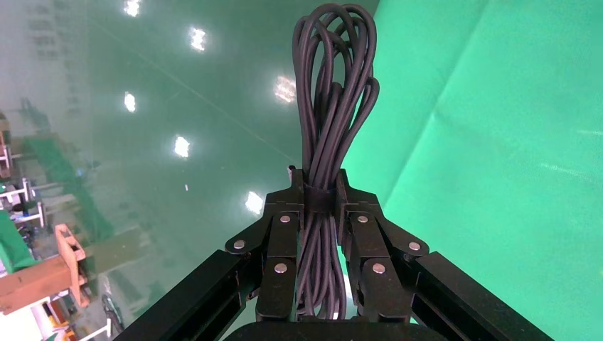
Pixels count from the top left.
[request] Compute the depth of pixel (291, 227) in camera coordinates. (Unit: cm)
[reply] 11.7 cm
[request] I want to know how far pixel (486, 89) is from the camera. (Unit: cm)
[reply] 32.2 cm
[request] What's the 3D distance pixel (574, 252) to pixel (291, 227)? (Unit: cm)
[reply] 34.5 cm
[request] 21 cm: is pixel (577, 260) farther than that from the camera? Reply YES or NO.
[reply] YES
